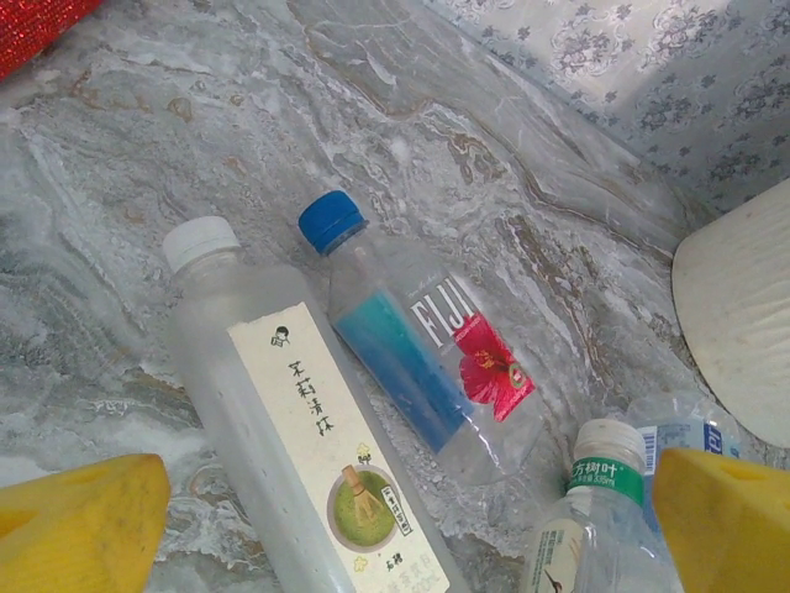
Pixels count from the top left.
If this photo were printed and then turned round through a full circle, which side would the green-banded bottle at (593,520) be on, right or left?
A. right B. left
A.
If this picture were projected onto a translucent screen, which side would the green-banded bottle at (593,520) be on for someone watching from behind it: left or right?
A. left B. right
A.
